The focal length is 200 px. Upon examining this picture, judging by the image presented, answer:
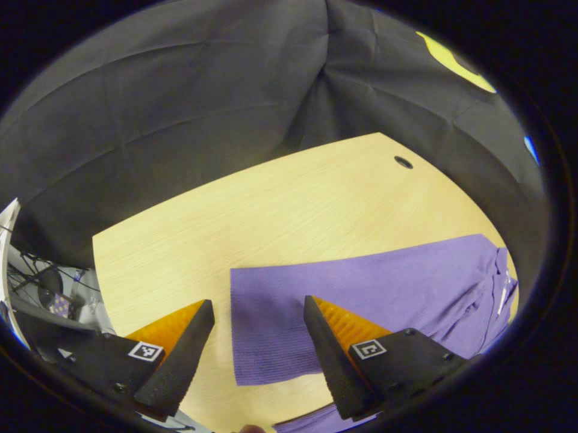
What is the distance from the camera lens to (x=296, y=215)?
257mm

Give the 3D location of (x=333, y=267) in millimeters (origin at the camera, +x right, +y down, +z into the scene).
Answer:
(52, 65, 209)

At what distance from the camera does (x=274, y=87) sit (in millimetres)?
658

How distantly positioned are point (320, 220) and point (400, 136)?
0.652 m

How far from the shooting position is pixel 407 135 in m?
0.577

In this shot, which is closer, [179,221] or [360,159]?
[179,221]

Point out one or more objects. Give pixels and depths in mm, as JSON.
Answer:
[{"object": "table", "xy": [265, 216], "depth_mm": 248}]

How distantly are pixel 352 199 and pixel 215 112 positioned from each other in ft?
2.100

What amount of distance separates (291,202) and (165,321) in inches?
8.87

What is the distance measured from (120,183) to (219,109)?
1.672 feet

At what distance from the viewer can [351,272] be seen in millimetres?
206

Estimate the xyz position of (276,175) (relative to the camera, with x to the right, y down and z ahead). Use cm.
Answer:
(-2.0, -7.7, 31.3)

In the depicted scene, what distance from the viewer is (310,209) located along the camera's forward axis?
26.9 centimetres

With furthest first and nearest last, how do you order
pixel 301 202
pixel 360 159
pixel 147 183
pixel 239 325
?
pixel 147 183 → pixel 360 159 → pixel 301 202 → pixel 239 325

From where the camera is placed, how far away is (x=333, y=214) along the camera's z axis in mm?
269

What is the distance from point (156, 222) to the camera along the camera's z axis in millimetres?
214

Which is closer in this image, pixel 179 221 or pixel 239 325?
pixel 239 325

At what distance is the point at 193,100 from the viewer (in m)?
0.512
